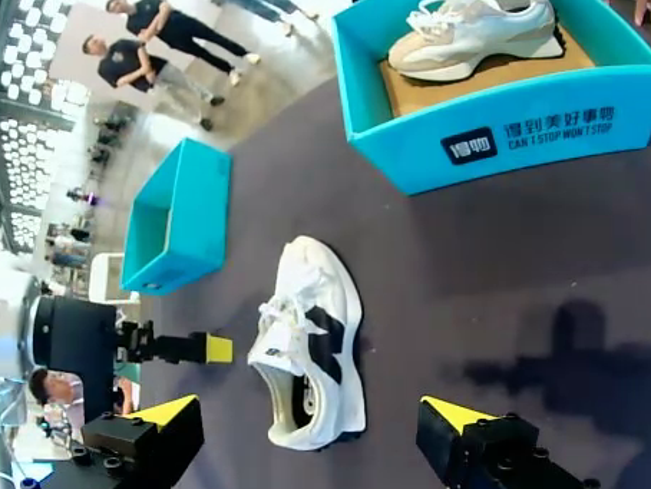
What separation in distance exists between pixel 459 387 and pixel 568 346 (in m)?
0.136

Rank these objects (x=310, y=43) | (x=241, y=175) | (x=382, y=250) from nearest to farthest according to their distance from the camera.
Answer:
(x=382, y=250) → (x=241, y=175) → (x=310, y=43)

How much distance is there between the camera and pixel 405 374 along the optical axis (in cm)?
33.3

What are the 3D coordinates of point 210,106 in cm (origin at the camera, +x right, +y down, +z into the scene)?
(-129.2, -164.6, 307.4)

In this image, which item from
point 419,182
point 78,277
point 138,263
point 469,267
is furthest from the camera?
point 78,277

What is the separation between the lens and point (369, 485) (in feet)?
1.006

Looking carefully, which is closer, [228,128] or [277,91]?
[277,91]

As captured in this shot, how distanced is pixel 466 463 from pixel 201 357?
265 millimetres

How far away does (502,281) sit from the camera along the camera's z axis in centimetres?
29.3

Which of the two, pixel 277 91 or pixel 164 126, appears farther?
pixel 164 126

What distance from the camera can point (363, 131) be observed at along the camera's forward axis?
1.029ft

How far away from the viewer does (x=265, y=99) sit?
2291 millimetres

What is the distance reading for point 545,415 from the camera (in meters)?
0.217

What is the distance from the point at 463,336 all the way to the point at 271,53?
3.063 meters

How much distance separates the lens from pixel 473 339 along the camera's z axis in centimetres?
29.6

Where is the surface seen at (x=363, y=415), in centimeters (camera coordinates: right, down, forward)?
(5.1, 21.5, 33.9)

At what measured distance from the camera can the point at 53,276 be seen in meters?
4.349

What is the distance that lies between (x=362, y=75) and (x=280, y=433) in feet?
1.584

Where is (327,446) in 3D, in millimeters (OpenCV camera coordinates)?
(6, 286, 361)

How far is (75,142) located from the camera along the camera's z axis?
15.918 ft

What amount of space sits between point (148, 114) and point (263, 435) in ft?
21.820

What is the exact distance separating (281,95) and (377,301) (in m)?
2.204

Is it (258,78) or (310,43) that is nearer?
(310,43)
